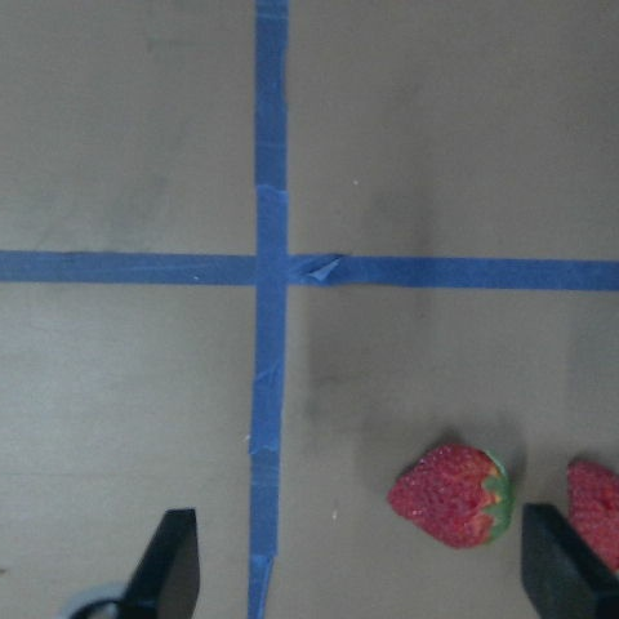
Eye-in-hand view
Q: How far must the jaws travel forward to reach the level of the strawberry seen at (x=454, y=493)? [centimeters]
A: 2.4cm
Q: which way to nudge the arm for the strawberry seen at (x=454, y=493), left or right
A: Right
